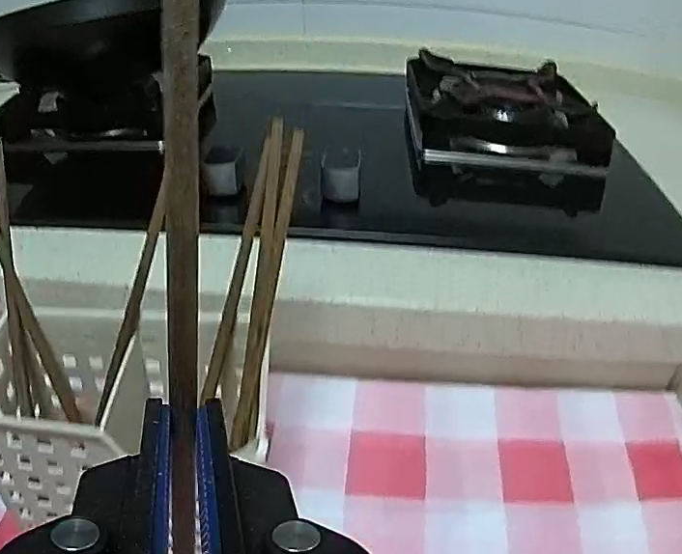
**Question:** Can you tell how far the spot at (354, 119) is from the camera, in cm? Just the number.
**Answer:** 67.4

**Question:** Which is the more faraway one, the spot at (213, 468) or the spot at (421, 318)?
**Answer:** spot at (421, 318)

**Question:** From where this photo was taken, how far away is the spot at (14, 302), in cm? Just the number.
**Answer:** 28.7

**Question:** Give me the range from the camera to the spot at (587, 221). Give it in cm. Just the number.
**Answer:** 50.8

**Question:** Which is farther out, the spot at (45, 252) or the spot at (518, 98)?
**Answer:** spot at (518, 98)

**Question:** Length of the straight line joining the spot at (518, 98) and the spot at (587, 221), in cm? Just the number.
**Answer:** 17.5

